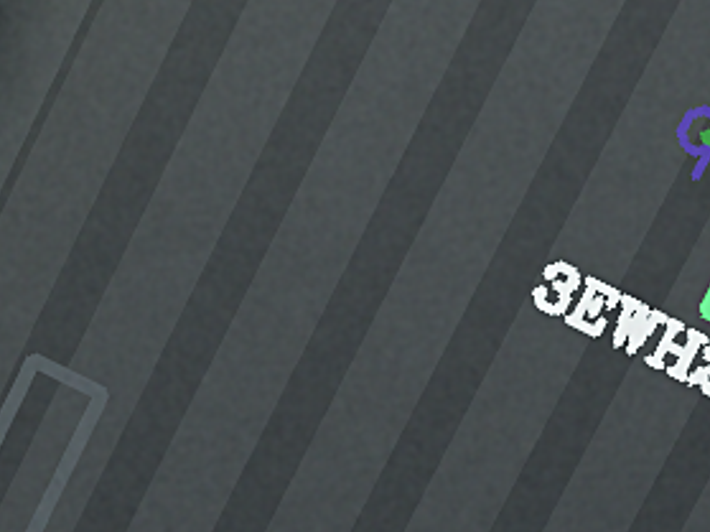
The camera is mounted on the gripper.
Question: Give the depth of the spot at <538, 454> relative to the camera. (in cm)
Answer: I'd estimate 18.4 cm.

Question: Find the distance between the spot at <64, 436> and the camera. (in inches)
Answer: It's about 7.3 in away.

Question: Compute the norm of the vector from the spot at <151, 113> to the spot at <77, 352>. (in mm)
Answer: About 31 mm apart.

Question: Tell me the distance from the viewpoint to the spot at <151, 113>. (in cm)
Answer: 18.2 cm from the camera.

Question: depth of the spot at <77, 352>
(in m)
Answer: About 0.184 m.

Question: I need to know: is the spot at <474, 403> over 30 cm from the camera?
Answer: no

